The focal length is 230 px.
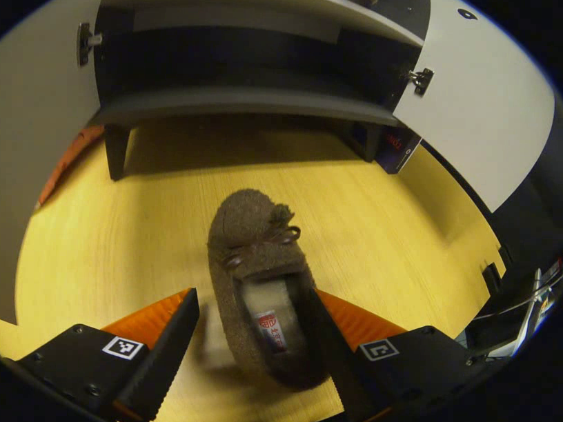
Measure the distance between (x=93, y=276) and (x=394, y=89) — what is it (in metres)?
0.545

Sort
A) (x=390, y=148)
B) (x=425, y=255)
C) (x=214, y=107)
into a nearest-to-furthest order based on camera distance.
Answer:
(x=214, y=107)
(x=425, y=255)
(x=390, y=148)

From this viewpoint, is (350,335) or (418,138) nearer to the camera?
(350,335)

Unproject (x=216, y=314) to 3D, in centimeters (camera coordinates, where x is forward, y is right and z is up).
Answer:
(18.7, -6.0, -11.6)

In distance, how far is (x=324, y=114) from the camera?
0.881ft

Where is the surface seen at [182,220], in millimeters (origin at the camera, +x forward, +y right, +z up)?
(246, -118, -14)

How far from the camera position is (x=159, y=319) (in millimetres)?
99

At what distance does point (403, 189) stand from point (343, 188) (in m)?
0.154

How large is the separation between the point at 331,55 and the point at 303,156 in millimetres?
339

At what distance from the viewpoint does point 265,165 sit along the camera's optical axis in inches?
13.60

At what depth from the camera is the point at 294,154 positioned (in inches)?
15.20

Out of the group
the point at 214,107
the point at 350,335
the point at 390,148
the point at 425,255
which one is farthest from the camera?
the point at 390,148

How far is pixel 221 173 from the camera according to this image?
1.028 ft

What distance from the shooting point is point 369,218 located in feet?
1.049

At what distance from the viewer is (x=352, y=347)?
0.083 meters

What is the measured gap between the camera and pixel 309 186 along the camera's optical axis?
1.102 feet

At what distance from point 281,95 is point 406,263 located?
322mm

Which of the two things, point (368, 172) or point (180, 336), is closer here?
point (180, 336)

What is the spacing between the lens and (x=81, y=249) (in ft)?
0.583

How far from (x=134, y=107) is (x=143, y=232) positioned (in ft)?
0.544

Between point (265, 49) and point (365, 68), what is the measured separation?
0.226 metres

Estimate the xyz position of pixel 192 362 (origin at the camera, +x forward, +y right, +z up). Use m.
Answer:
(0.148, -0.077, -0.164)

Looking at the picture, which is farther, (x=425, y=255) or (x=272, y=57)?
(x=272, y=57)
